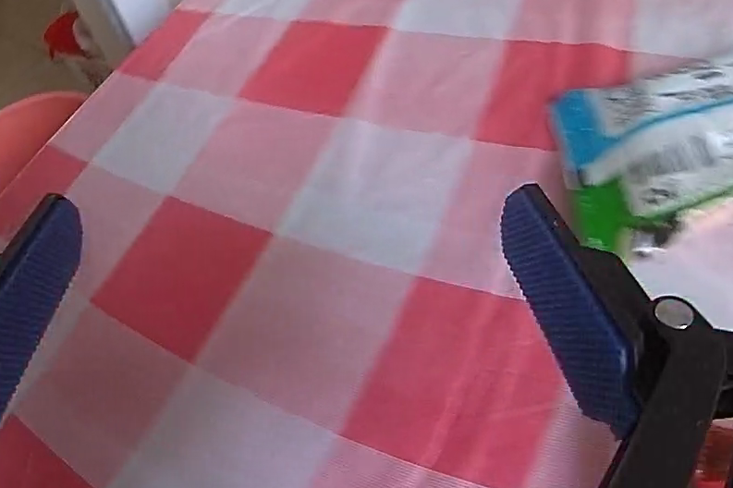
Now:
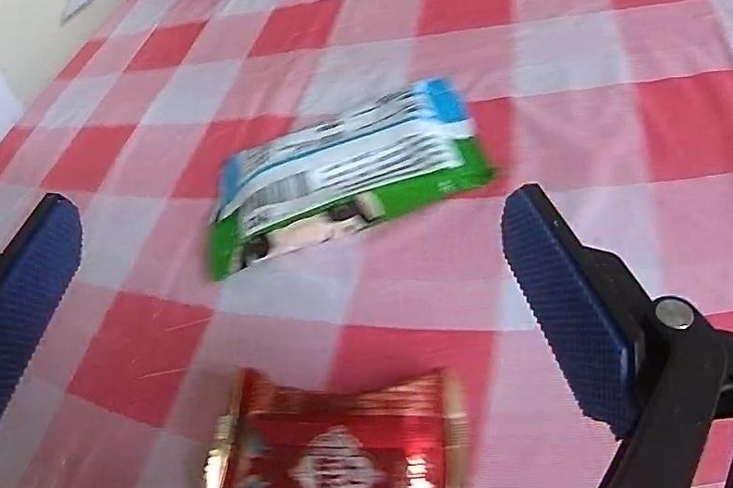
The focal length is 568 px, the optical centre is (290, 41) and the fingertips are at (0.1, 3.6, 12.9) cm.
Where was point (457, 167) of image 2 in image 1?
out of view
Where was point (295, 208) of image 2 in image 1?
[706, 182]
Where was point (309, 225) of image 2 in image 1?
[721, 207]
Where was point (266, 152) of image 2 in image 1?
[640, 97]
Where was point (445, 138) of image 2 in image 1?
out of view
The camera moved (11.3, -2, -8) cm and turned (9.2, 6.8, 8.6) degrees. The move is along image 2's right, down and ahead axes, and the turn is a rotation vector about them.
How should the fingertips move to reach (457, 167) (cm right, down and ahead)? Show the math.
Match in image 1: out of view, so can't triangulate
Estimated depth: about 21.1 cm
Right of the camera: about 6.5 cm
Down from the camera: about 4.9 cm
Offset = (right, down, depth) - fingertips = (6.5, 4.9, 21.1) - (0.1, 3.6, 12.9) = (6.4, 1.3, 8.2) cm
Between the fingers? no
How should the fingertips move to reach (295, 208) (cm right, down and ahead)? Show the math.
Match in image 1: (706, 182)
Lens distortion: too large to triangulate
Estimated depth: about 22.0 cm
Right of the camera: about 0.2 cm
Down from the camera: about 6.7 cm
Offset = (right, down, depth) - fingertips = (0.2, 6.7, 22.0) - (0.1, 3.6, 12.9) = (0.1, 3.1, 9.1) cm
Between the fingers? no
